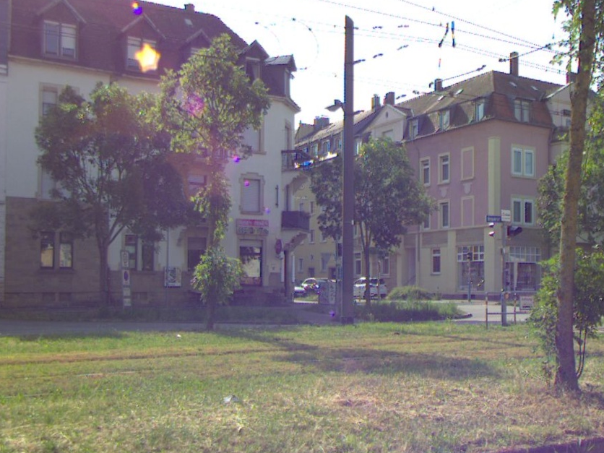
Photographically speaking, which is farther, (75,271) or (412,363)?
(75,271)

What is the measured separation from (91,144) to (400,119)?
113 feet

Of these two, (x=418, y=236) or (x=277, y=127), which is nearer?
(x=277, y=127)

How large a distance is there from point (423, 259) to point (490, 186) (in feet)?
28.9

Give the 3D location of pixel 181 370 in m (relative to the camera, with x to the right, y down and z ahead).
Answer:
(-1.61, 1.86, 9.47)

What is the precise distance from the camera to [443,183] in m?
54.9

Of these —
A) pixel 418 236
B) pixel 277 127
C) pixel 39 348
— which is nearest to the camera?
pixel 39 348

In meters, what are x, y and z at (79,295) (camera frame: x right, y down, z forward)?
(-11.28, 3.34, 35.86)

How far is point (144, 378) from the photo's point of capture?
858 cm

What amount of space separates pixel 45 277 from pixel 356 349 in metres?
26.7

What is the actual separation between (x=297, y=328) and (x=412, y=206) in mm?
18751

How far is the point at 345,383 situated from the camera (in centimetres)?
825

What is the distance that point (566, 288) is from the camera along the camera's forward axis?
7642mm

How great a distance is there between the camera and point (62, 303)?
103ft

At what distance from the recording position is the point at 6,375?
884cm

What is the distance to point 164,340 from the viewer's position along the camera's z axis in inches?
513

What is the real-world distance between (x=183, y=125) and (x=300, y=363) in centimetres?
998

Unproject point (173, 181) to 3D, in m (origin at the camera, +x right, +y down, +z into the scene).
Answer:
(-4.84, -1.61, 27.06)

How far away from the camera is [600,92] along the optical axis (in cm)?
775

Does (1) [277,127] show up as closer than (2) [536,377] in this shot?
No

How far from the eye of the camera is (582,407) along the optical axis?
6577 mm

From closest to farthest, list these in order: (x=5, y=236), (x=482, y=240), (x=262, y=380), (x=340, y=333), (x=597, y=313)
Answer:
(x=597, y=313) → (x=262, y=380) → (x=340, y=333) → (x=5, y=236) → (x=482, y=240)

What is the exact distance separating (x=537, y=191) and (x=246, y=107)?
1589 inches
